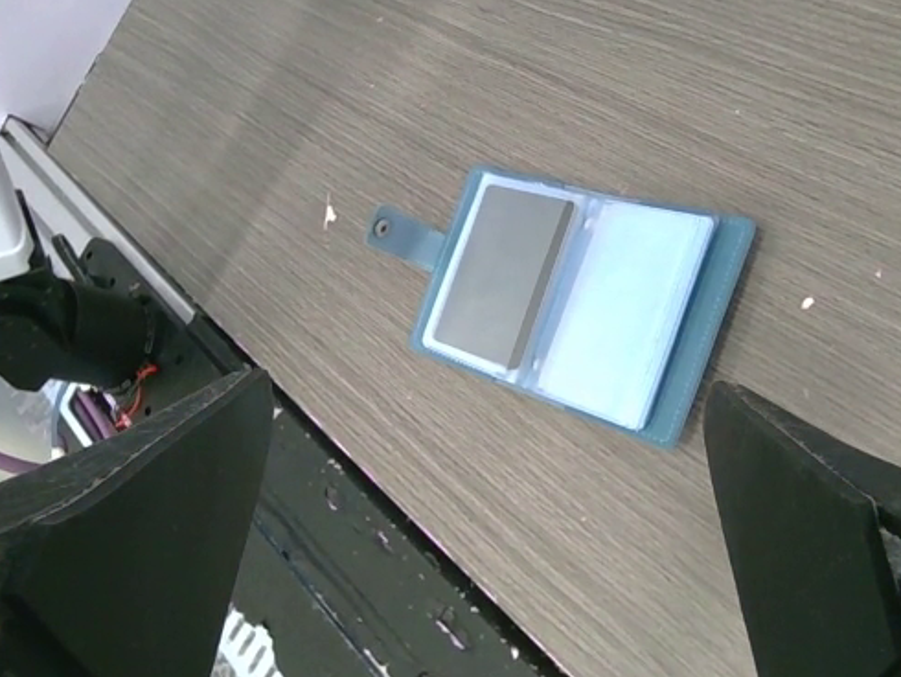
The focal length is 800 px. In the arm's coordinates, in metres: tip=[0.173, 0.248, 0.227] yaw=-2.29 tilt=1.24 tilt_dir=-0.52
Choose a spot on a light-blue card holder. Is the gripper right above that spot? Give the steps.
Light-blue card holder: pixel (602, 341)
Where the gripper would land: (751, 486)
Offset right in the picture ≈ -0.054 m
Offset up in the picture ≈ 0.065 m
Picture right, in the arm's axes = (cos(yaw), sin(yaw)) = (cos(-2.29), sin(-2.29)) = (-0.659, -0.752)
Picture up, in the arm's axes = (-sin(yaw), cos(yaw)) = (0.752, -0.659)
Move = offset right × picture right + offset up × picture up = -0.054 × (-0.659, -0.752) + 0.065 × (0.752, -0.659) = (0.084, -0.002) m
Goal = tip + move = (0.173, 0.248) + (0.084, -0.002) = (0.257, 0.246) m
Length of the move = √(0.084² + (-0.002)²) = 0.084 m
Lined up (within 0.02 m)? 0.084 ≥ 0.02, so no
